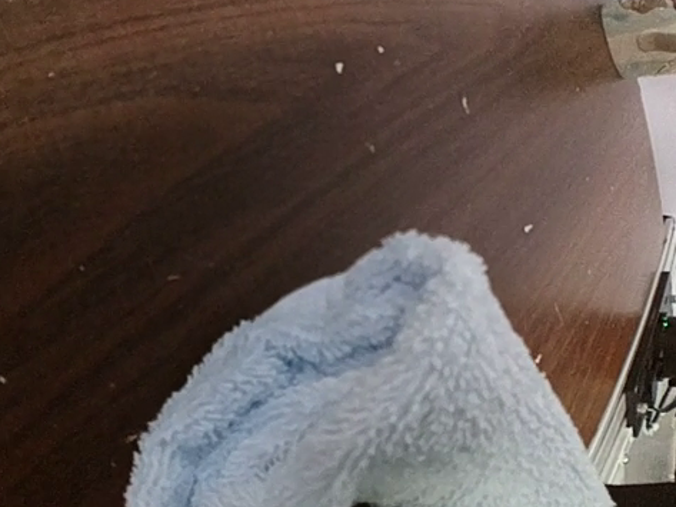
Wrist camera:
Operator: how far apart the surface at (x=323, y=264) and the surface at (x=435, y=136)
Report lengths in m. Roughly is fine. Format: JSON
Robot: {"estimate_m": 0.07}
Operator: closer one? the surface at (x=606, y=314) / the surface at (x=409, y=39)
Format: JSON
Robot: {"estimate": "surface at (x=409, y=39)"}
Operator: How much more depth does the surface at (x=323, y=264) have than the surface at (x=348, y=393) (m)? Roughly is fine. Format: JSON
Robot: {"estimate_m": 0.05}
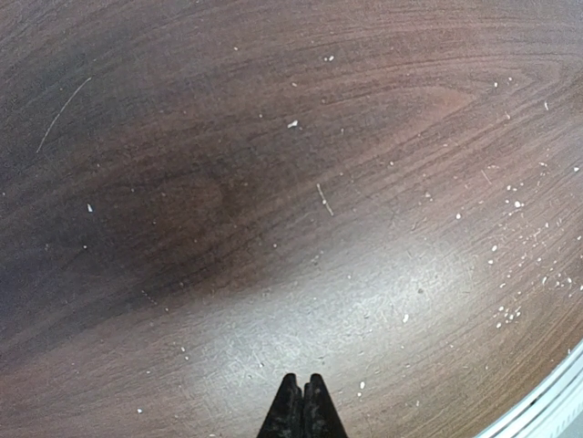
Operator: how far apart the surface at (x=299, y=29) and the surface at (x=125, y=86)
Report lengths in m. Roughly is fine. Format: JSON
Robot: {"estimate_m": 0.11}
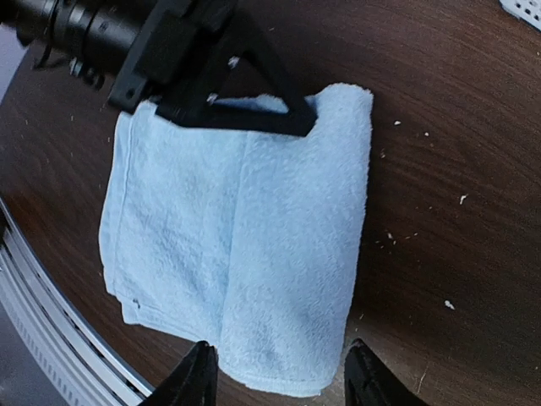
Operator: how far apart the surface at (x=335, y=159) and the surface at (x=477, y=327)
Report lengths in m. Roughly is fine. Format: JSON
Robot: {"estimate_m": 0.15}
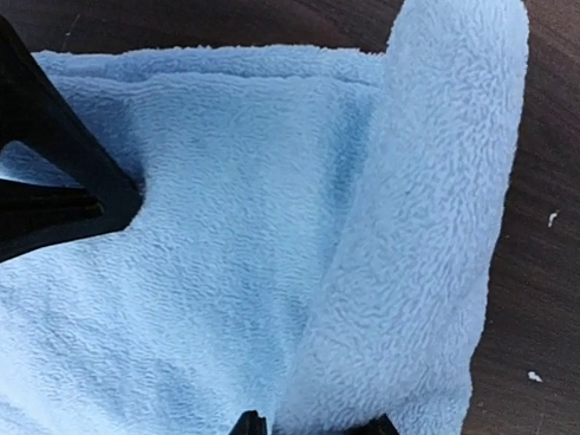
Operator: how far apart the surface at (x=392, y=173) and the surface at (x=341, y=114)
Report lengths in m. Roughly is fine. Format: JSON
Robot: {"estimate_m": 0.05}
